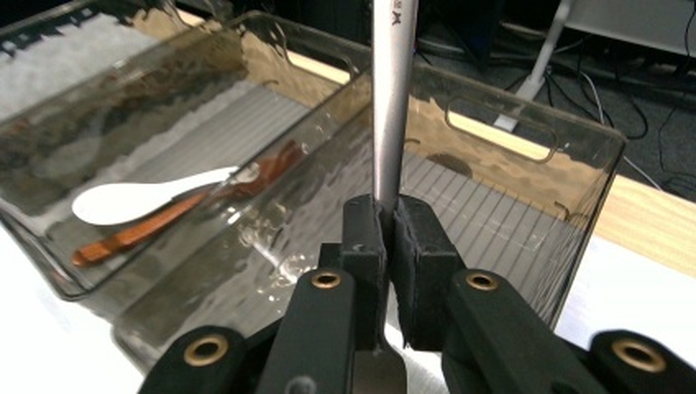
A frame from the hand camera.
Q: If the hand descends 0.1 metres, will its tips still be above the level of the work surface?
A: Yes
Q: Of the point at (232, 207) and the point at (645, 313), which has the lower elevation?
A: point at (645, 313)
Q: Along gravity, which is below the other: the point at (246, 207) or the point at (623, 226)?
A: point at (623, 226)
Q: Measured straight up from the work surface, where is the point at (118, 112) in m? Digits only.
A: 0.051
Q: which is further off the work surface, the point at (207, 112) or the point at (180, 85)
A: point at (180, 85)
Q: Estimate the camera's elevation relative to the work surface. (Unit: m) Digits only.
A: 0.223
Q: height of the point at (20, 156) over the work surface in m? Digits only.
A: 0.055
